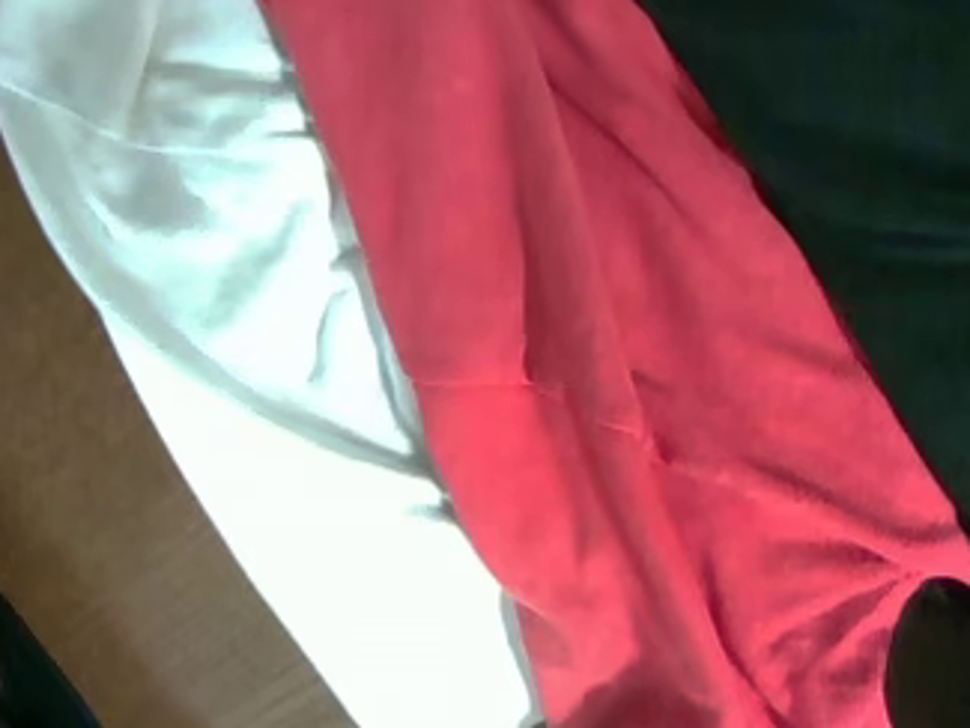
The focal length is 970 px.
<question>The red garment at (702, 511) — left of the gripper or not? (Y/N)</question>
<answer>N</answer>
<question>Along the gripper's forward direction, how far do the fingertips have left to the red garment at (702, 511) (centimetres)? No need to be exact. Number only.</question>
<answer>11</answer>
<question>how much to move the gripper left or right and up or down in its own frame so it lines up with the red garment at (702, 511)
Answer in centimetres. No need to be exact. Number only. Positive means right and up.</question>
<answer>6, -7</answer>
